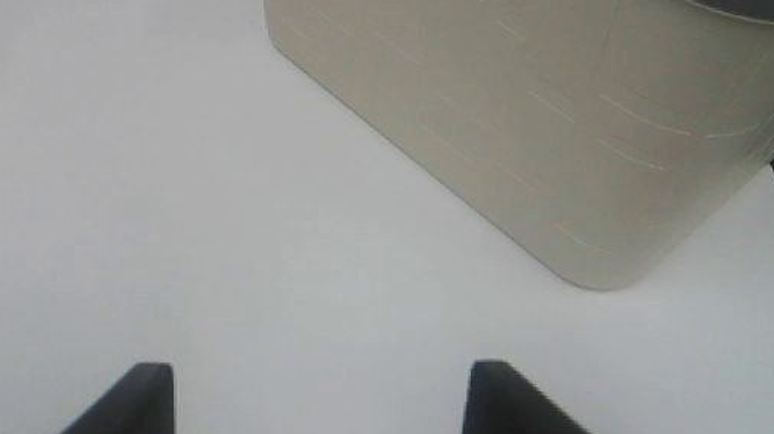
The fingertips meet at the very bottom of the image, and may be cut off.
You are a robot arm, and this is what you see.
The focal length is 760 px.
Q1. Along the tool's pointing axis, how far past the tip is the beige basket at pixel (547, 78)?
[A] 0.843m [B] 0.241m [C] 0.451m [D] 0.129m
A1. B

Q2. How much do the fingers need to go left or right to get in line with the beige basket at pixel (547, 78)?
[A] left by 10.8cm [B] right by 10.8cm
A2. B

